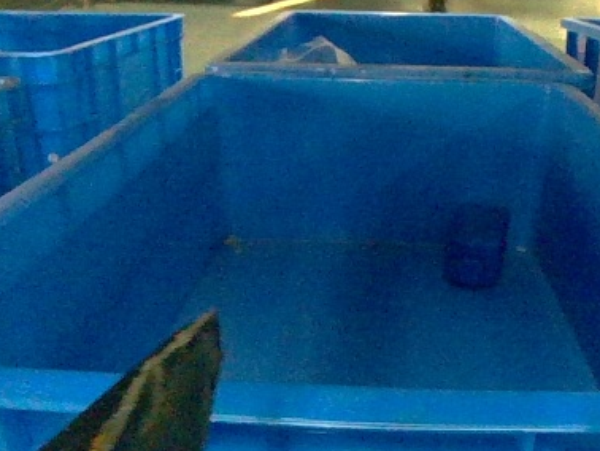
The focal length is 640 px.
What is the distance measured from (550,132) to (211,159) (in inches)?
11.22

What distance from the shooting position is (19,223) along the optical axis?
0.286 meters

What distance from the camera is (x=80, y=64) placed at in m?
0.703

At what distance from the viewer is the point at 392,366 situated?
0.437 m

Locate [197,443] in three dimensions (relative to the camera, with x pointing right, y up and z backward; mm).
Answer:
(-15, -32, -98)

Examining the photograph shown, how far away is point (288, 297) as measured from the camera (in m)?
0.517

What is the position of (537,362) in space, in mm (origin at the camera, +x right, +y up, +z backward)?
(160, -94, -420)

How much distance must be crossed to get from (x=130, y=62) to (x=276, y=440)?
0.739m

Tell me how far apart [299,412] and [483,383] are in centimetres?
28.0

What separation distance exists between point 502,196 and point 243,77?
0.246 m

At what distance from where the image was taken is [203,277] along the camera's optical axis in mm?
548

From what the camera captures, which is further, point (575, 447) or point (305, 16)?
point (305, 16)

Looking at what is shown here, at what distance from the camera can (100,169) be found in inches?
14.14

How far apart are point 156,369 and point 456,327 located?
40.4cm

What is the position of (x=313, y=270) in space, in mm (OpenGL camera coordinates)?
(12, -38, -550)

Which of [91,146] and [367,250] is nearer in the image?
[91,146]

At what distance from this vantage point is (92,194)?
0.351 metres

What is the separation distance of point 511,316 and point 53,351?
1.023ft

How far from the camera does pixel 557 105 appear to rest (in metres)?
0.493

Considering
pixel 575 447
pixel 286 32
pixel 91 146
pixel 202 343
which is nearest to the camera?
pixel 202 343

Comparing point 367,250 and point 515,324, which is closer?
point 515,324

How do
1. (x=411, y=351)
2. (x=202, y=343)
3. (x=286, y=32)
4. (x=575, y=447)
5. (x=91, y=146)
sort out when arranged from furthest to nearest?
1. (x=286, y=32)
2. (x=411, y=351)
3. (x=91, y=146)
4. (x=575, y=447)
5. (x=202, y=343)

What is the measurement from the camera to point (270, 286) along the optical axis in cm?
53.2
